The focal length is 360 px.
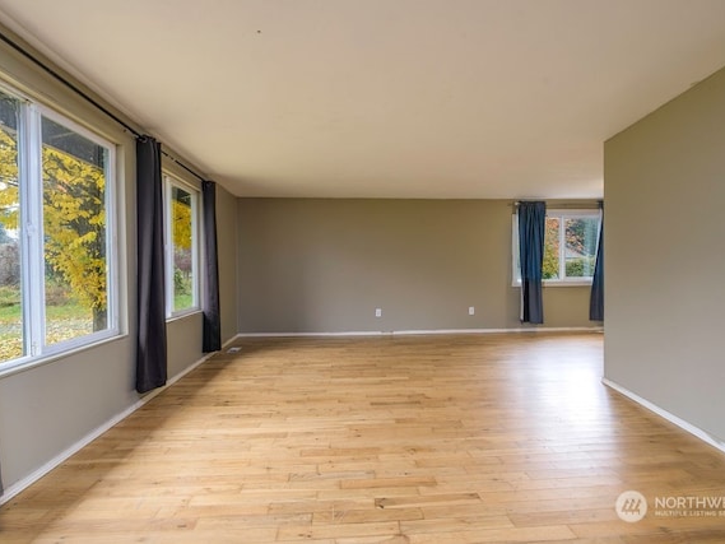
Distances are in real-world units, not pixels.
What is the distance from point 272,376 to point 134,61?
2.86 m

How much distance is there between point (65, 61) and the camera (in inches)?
80.3

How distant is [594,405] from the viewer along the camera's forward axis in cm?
285

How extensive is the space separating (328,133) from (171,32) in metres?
1.45

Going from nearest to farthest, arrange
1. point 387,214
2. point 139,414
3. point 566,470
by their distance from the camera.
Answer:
point 566,470 < point 139,414 < point 387,214

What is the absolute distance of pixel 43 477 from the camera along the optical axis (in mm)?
1935

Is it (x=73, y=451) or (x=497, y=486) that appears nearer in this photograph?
(x=497, y=486)

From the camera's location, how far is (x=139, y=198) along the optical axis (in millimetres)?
2875

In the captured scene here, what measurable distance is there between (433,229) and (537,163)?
214 cm

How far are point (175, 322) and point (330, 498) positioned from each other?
266 cm

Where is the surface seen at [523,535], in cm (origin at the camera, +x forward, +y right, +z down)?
(150, 68, 112)

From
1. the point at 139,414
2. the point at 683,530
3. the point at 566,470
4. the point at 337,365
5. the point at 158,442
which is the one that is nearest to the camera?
the point at 683,530

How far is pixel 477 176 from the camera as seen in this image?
4519mm

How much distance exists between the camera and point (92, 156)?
2528mm

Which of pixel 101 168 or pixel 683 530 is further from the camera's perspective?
pixel 101 168

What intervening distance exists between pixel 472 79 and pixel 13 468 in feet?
10.8

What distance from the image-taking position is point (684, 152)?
2.41m

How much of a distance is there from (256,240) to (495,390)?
4.21m

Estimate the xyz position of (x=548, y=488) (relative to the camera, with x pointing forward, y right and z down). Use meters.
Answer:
(1.81, 0.95, 1.11)

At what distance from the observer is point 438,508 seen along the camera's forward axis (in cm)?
166

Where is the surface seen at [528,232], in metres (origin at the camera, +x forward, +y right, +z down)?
(5.84, 2.73, -0.65)

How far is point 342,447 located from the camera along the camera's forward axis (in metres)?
2.23

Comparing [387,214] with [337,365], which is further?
[387,214]
